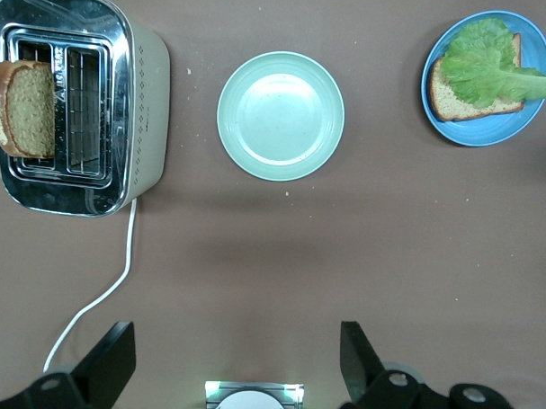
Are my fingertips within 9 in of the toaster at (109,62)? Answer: No.
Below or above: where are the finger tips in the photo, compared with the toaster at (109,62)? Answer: Below.
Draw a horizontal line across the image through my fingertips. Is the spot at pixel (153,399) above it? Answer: No.
